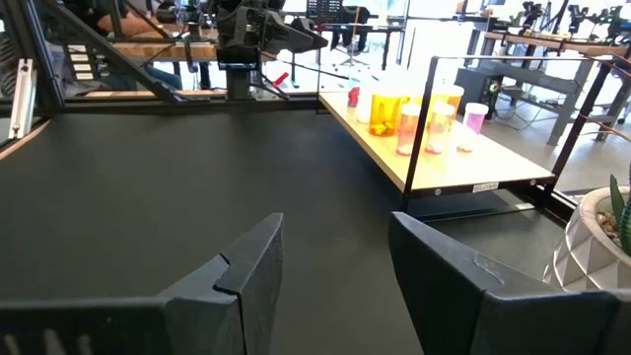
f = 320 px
claw tip to the shelf board at x=455, y=171 distance (m)	0.312
